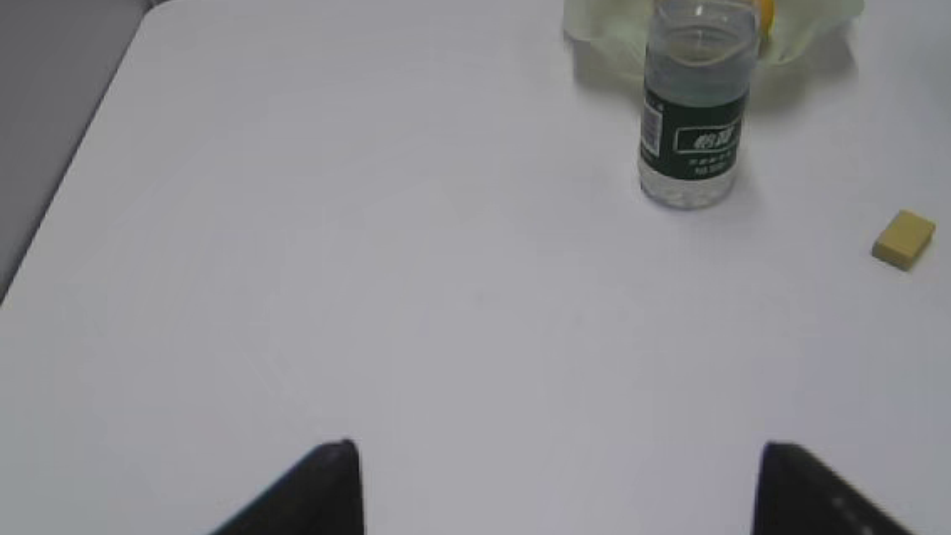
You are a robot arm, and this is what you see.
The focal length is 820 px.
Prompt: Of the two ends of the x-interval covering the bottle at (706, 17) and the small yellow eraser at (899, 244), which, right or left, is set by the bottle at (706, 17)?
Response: Left.

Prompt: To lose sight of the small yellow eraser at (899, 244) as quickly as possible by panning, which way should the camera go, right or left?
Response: Left.

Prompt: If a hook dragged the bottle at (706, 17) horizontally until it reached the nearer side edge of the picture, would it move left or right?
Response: Right.

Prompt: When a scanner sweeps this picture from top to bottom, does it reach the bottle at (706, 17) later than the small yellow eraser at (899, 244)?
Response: No.

